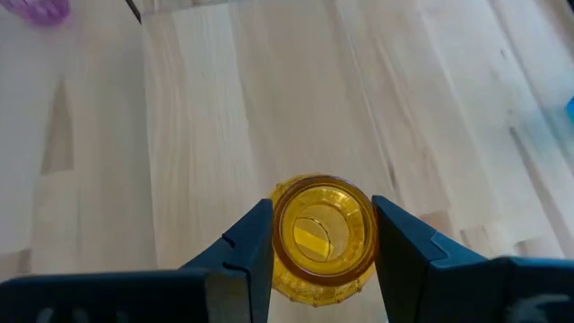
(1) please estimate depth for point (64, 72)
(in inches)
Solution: Roughly 12.4 inches.
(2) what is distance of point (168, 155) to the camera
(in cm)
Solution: Roughly 24.6 centimeters.
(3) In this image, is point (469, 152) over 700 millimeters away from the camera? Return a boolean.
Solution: False
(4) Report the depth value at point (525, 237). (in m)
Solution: Roughly 0.279 meters.
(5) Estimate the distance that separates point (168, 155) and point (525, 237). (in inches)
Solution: Roughly 13.3 inches.
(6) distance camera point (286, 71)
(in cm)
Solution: Roughly 27.2 centimeters.
